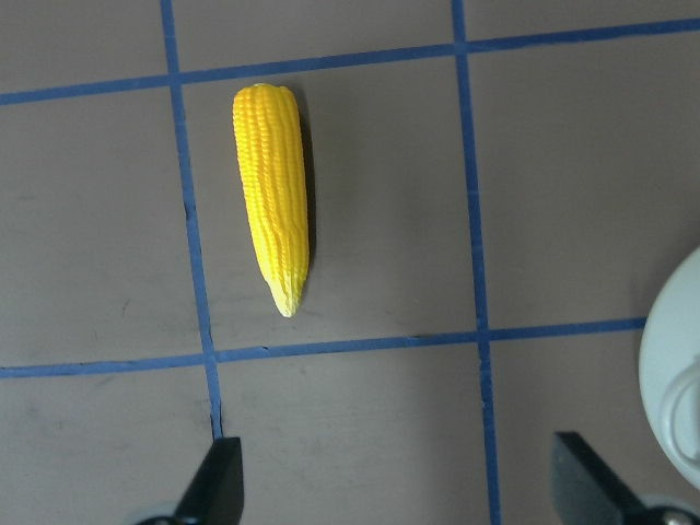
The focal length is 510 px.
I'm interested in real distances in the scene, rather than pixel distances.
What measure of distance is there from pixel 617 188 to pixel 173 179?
0.370 metres

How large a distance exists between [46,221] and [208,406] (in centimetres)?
21.4

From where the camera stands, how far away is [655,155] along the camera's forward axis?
41.0cm

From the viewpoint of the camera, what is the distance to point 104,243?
43.9cm

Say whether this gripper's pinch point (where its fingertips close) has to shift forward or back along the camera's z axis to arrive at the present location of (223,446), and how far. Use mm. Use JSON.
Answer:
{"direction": "back", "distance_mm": 23}

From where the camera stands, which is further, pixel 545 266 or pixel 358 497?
pixel 358 497

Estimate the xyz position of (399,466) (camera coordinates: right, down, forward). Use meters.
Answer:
(0.040, 0.181, 0.446)

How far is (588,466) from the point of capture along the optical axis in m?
0.124

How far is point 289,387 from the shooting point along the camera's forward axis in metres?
0.444

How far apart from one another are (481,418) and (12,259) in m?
0.434

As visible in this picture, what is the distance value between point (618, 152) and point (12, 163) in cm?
51.1

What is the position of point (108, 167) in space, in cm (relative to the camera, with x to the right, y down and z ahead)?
(-21.0, -8.0, 43.2)

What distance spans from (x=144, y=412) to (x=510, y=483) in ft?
1.082

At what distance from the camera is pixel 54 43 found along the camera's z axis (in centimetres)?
42.4

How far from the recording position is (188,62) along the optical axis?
1.381ft

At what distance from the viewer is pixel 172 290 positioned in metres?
0.441

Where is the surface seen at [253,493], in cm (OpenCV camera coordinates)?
(-9.2, 20.9, 45.5)

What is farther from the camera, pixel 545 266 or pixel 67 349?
pixel 67 349

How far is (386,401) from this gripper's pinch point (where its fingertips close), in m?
0.288

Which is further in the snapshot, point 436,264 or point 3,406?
point 3,406

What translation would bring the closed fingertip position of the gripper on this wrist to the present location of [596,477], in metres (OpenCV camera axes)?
(0.045, -0.008, -0.042)

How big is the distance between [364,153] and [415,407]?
222mm

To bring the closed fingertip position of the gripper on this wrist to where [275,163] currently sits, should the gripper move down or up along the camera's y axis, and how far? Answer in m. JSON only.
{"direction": "up", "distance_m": 0.133}

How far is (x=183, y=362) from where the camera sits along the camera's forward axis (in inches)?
17.58

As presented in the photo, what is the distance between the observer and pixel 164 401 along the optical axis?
17.74 inches
